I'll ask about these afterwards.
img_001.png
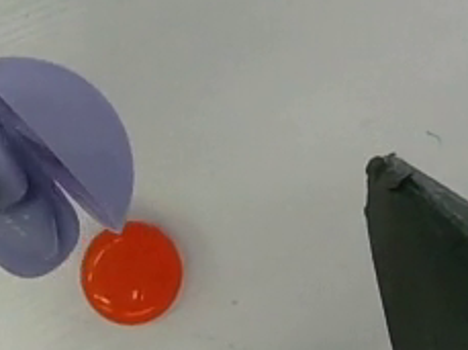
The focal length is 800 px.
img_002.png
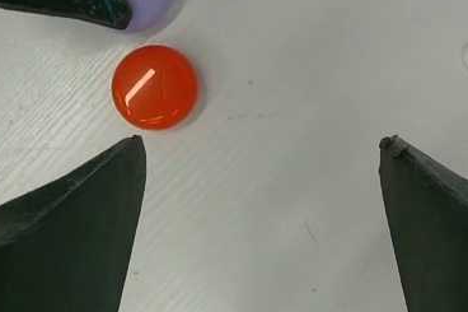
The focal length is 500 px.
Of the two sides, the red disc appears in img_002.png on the left.
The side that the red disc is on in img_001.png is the left.
